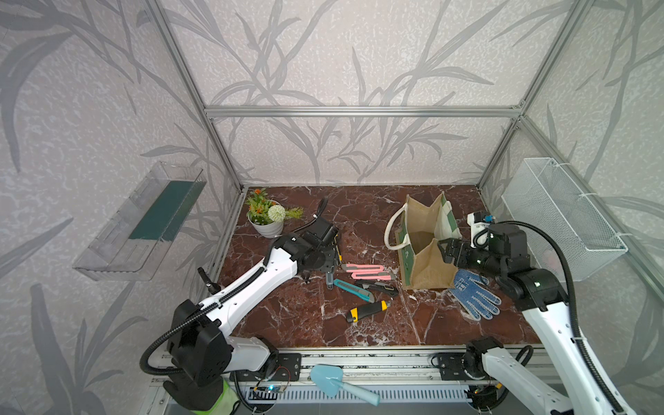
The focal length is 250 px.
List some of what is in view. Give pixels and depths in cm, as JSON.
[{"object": "teal utility knife", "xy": [366, 295], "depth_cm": 87.6}, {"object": "black yellow heavy knife", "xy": [357, 313], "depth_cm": 83.4}, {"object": "dark grey utility knife", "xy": [379, 288], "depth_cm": 89.8}, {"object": "potted artificial flower plant", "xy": [266, 217], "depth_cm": 93.4}, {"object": "black green rubber glove", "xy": [202, 390], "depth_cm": 69.0}]
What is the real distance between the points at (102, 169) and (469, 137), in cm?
120.6
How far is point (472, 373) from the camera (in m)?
0.68
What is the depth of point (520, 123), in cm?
96.8
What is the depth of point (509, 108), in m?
0.96
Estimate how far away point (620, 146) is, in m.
0.64
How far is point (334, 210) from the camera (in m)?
1.14
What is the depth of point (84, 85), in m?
0.55
